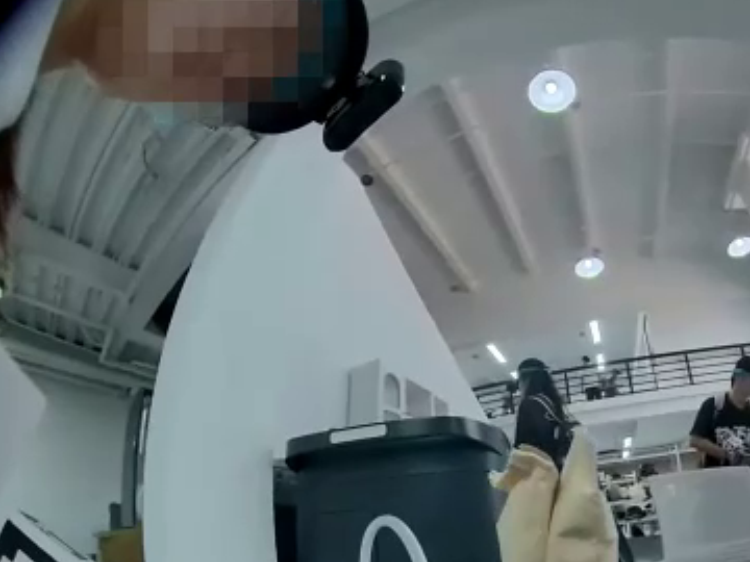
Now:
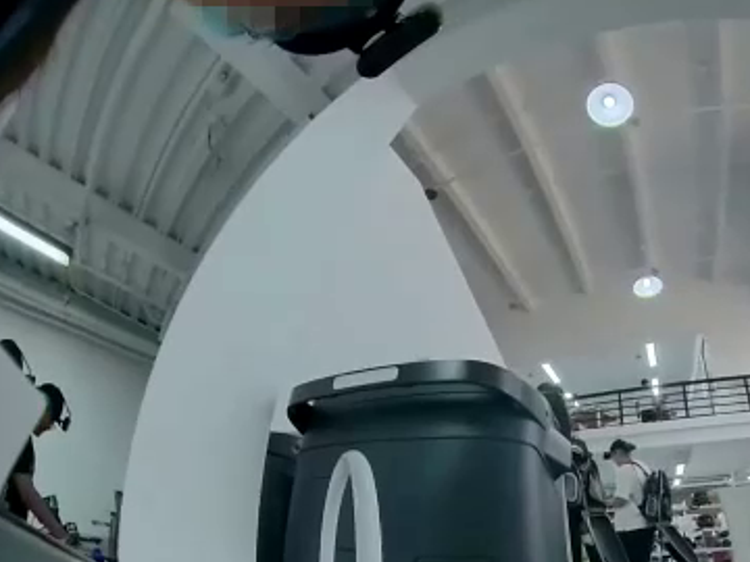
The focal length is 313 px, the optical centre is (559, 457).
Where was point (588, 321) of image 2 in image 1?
[531, 301]
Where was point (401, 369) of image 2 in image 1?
[388, 426]
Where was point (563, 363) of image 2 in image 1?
[507, 343]
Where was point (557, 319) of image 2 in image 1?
[500, 300]
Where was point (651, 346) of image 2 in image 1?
[594, 324]
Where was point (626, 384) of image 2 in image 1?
[570, 362]
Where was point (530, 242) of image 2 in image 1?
[470, 224]
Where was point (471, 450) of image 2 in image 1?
[447, 482]
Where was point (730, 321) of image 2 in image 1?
[670, 298]
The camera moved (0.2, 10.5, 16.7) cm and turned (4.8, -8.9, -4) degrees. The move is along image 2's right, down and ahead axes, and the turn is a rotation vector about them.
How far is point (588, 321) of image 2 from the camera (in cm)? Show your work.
Same point in image 1: (531, 301)
Lens distortion: too large to triangulate
Depth ≈ 570.1 cm
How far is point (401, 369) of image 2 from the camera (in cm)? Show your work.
Same point in image 1: (388, 426)
Lens distortion: too large to triangulate
Depth ≈ 44.2 cm
